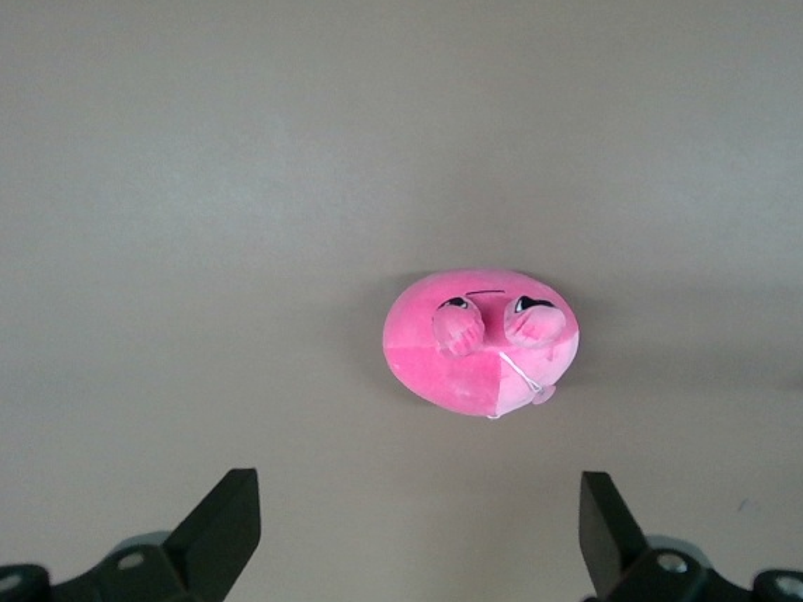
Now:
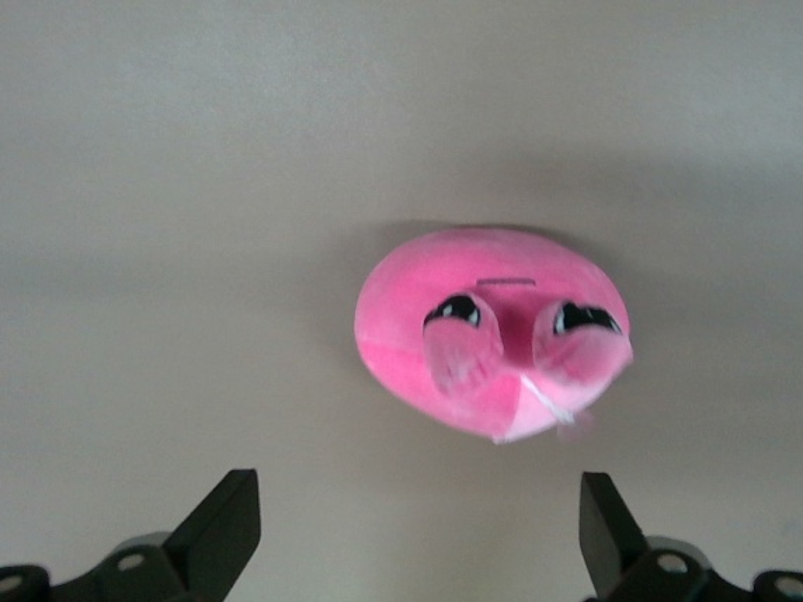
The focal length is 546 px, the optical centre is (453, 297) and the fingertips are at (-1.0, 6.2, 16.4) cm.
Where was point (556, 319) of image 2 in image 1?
[517, 305]
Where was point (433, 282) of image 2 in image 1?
[436, 297]
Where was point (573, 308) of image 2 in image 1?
[527, 298]
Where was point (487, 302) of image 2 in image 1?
[473, 301]
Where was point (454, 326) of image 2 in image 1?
[451, 309]
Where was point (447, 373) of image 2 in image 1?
[448, 337]
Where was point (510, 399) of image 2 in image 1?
[494, 372]
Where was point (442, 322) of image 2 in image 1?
[444, 308]
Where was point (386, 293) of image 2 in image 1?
[405, 311]
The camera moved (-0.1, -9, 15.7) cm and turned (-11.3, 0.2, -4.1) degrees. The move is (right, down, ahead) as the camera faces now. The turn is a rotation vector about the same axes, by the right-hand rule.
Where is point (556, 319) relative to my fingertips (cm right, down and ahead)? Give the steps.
Same point in image 1: (517, 305)
Lens distortion: small
With the camera's turn undone = (517, 305) rotated by (11.3, -0.2, 4.1) degrees = (519, 201)
Parallax in y = 201 − 319 = -118 px
Pixels from centre = 201 − 297 = -96 px
Depth = (focal length × move down − pixels from centre × move ahead) ÷ parallax = (546 × (-9) − (-96) × 15.7) ÷ (-118) = (-4914 − (-1507.2)) ÷ (-118) = -3406.8 ÷ (-118) = 28.9 cm
Right of the camera = (x − centre x) × depth ÷ focal length = (556 − 453) × 28.9 ÷ 546 = 5.5 cm
Down from the camera = (y − centre y) × depth ÷ focal length = (319 − 297) × 28.9 ÷ 546 = 1.2 cm
From the fingertips = (right, down, depth) − fingertips = (5.5, 1.2, 28.9) − (-1.0, 6.2, 16.4) = (6.5, -5.0, 12.5) cm
Between the fingers? no
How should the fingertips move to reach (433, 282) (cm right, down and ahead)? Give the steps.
Same point in image 1: (436, 297)
Lens distortion: small
With the camera's turn undone = (436, 297) rotated by (11.3, -0.2, 4.1) degrees = (438, 187)
Parallax in y = 187 − 282 = -95 px
Pixels from centre = 187 − 297 = -110 px
Depth = (focal length × move down − pixels from centre × move ahead) ÷ parallax = (546 × (-9) − (-110) × 15.7) ÷ (-95) = (-4914 − (-1727)) ÷ (-95) = -3187 ÷ (-95) = 33.5 cm
Right of the camera = (x − centre x) × depth ÷ focal length = (433 − 453) × 33.5 ÷ 546 = -1.2 cm
Down from the camera = (y − centre y) × depth ÷ focal length = (282 − 297) × 33.5 ÷ 546 = -0.9 cm
From the fingertips = (right, down, depth) − fingertips = (-1.2, -0.9, 33.5) − (-1.0, 6.2, 16.4) = (-0.2, -7.1, 17.1) cm
Between the fingers? no
